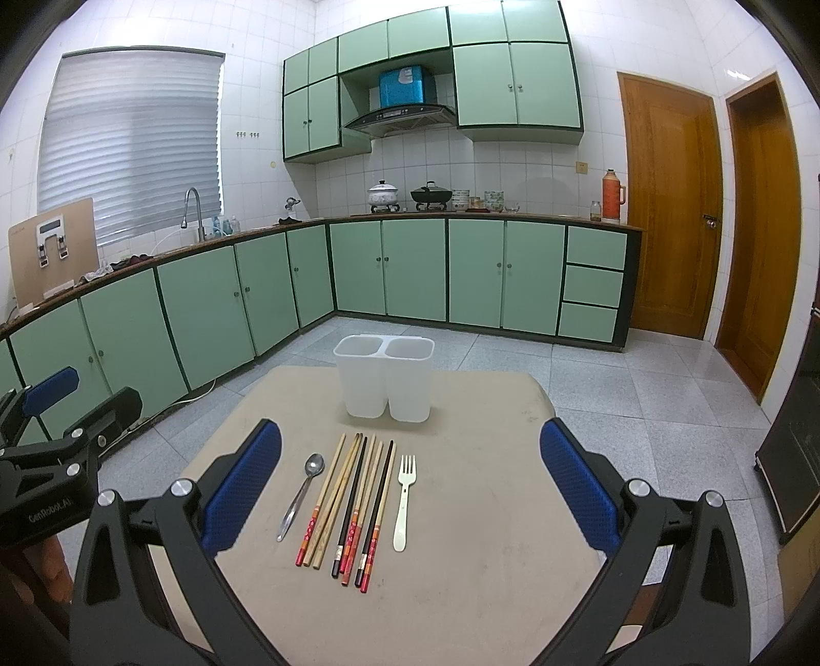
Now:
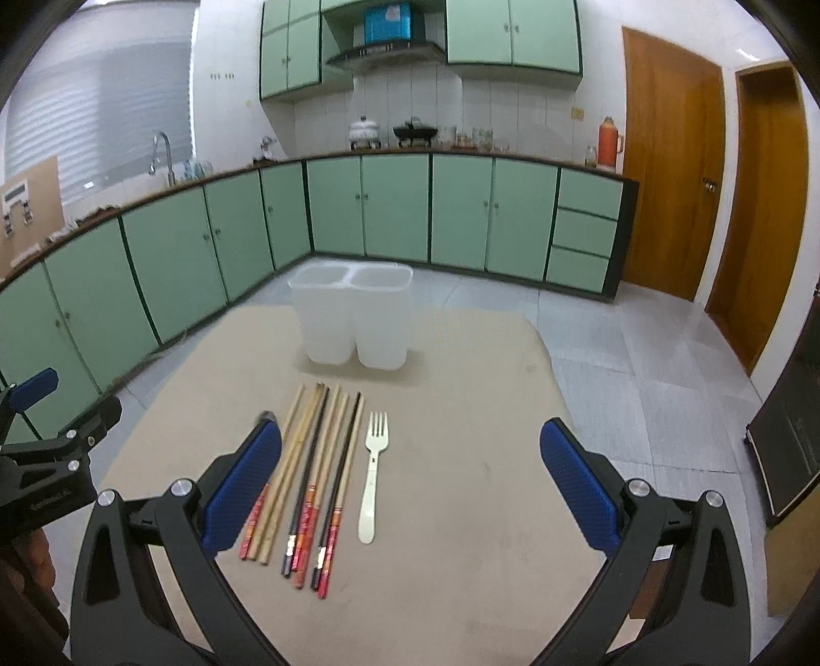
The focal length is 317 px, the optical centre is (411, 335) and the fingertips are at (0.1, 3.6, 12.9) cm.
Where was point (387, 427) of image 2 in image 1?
[415, 467]
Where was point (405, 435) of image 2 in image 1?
[429, 472]
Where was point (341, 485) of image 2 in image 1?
[379, 509]
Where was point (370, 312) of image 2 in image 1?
[400, 378]
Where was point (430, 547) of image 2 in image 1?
[447, 554]
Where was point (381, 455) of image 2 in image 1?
[410, 487]
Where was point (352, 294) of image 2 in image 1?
[385, 362]
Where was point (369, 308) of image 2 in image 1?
[400, 375]
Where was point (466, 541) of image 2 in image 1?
[475, 549]
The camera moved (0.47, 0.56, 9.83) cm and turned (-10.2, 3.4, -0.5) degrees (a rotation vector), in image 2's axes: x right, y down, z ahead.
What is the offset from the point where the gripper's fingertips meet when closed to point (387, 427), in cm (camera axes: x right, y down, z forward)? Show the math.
Same point in image 1: (415, 467)
Lens distortion: too large to triangulate
Depth: about 33.3 cm
Right of the camera: about -2.7 cm
Down from the camera: about 10.0 cm
Offset = (right, down, depth) - fingertips = (-2.7, 10.0, 33.3) - (0.1, 3.6, 12.9) = (-2.8, 6.4, 20.4) cm
Is that point where the fingertips would close? no
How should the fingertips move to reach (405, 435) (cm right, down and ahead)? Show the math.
Same point in image 1: (429, 472)
Lens distortion: too large to triangulate
Depth: about 32.6 cm
Right of the camera: about -0.7 cm
Down from the camera: about 10.7 cm
Offset = (right, down, depth) - fingertips = (-0.7, 10.7, 32.6) - (0.1, 3.6, 12.9) = (-0.8, 7.1, 19.7) cm
Is that point where the fingertips would close? no
